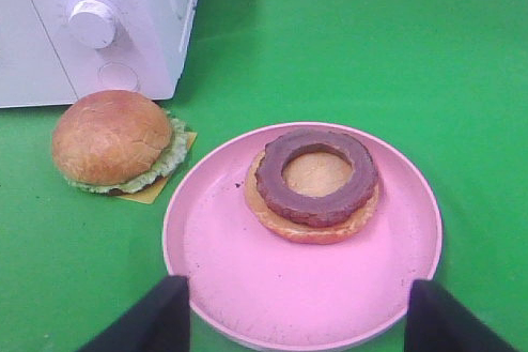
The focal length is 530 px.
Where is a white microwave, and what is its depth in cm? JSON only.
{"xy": [66, 19], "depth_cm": 44.2}
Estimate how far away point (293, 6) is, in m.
0.63
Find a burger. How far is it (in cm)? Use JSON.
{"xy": [115, 141], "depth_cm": 42.1}
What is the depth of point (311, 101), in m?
0.52
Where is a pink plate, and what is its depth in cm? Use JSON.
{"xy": [280, 296], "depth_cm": 38.0}
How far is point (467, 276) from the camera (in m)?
0.38
